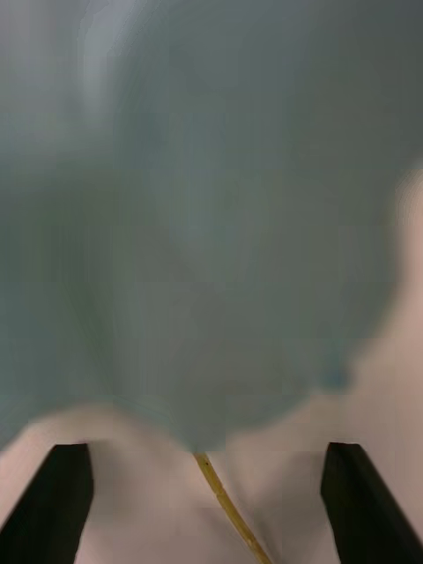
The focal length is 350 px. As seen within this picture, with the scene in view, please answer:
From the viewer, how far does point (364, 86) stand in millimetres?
114

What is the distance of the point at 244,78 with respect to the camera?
0.113m

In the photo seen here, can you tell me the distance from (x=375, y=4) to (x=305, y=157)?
0.192 ft

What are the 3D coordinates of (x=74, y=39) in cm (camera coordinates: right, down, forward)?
(-4.4, -7.9, 11.1)

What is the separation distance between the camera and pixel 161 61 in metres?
0.112

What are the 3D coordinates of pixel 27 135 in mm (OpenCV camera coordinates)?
(-58, -47, 109)

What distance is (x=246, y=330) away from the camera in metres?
0.109

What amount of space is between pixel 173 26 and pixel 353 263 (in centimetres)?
9.7

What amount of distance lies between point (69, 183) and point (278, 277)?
7.3 cm

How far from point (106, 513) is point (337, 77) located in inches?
6.23

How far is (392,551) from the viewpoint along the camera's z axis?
75 mm

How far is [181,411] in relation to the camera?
107 mm

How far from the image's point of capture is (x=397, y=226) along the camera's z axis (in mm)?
112

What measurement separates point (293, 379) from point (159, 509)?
0.058 metres

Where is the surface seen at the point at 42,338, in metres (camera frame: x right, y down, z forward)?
(-0.052, 0.018, 0.107)

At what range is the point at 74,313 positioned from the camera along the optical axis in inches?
4.22

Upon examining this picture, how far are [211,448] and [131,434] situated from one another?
25 mm

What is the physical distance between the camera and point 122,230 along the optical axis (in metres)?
0.109
